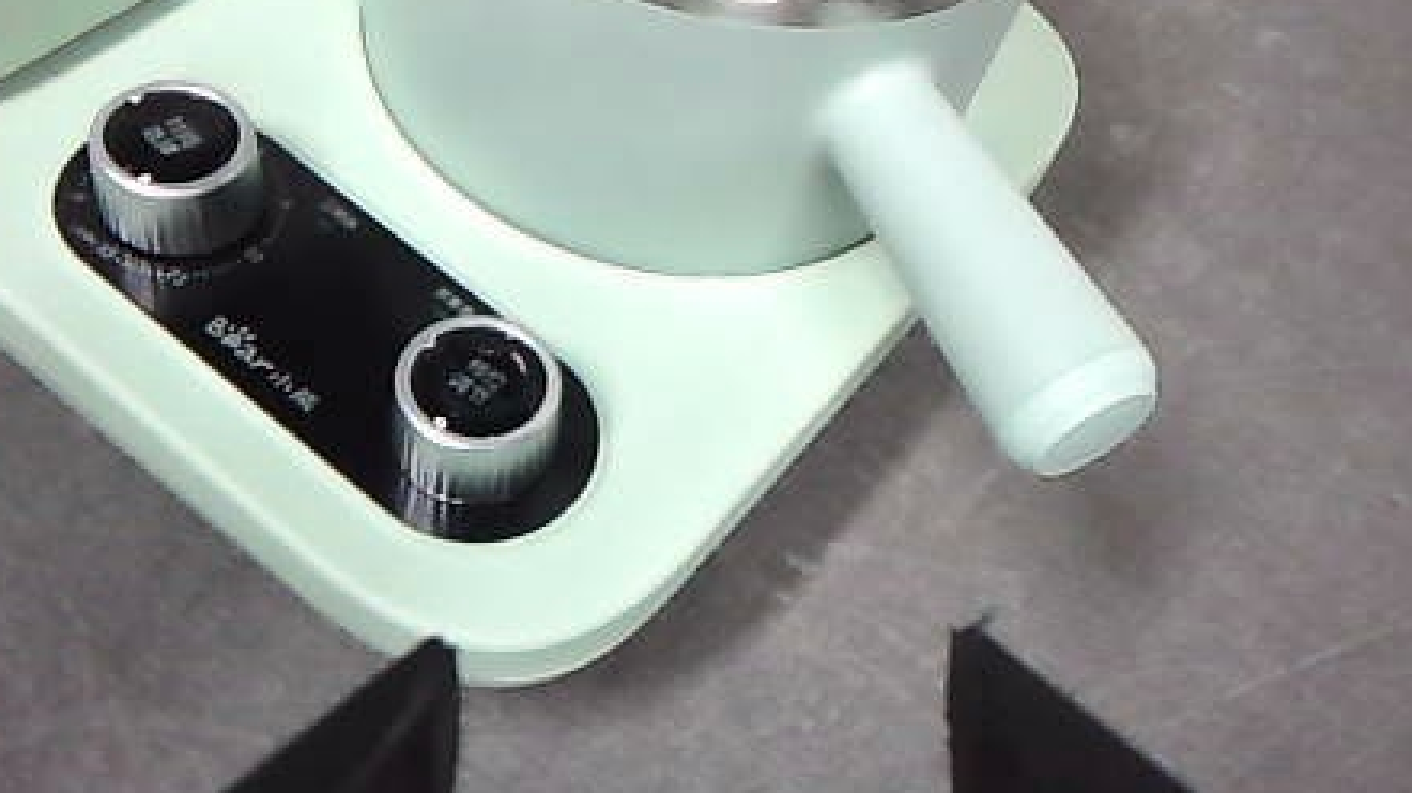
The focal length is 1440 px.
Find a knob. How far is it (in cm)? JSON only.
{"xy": [178, 178], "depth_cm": 29.7}
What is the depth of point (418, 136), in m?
0.335
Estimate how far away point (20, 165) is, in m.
0.314
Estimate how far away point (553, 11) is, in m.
0.276
